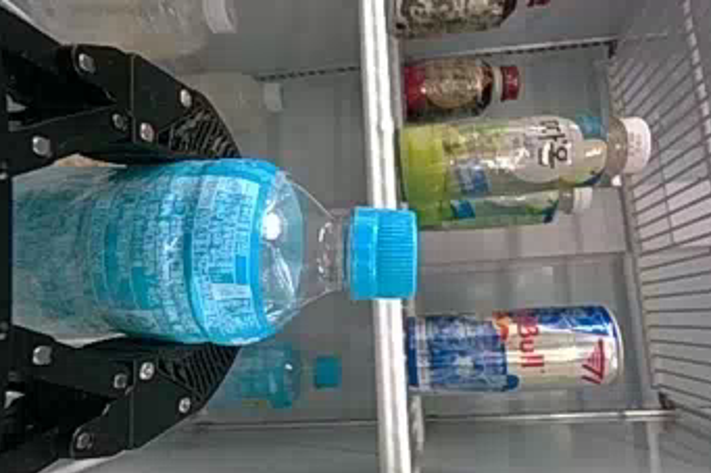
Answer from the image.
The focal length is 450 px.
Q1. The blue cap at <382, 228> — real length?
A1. around 3.1 cm

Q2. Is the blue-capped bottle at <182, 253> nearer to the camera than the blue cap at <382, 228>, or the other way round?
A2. That's the blue-capped bottle.

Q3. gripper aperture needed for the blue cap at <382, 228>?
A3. Probably around 2.2 cm.

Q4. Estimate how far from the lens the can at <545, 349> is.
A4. Approximately 27.4 cm.

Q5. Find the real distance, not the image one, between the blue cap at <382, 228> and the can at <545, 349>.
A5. That's roughly 16.9 cm.

